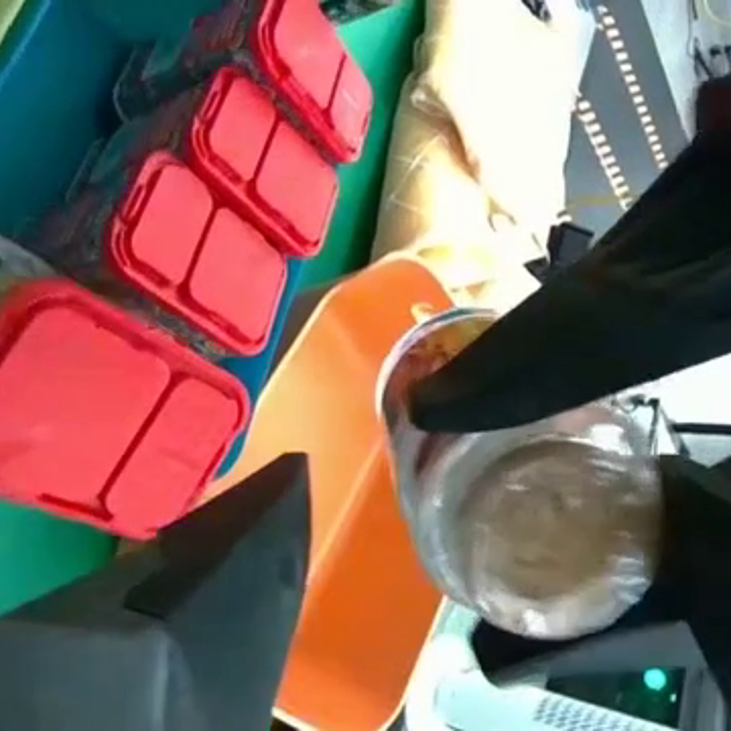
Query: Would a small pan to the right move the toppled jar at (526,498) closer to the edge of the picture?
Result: no
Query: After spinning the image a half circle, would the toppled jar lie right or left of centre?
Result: left
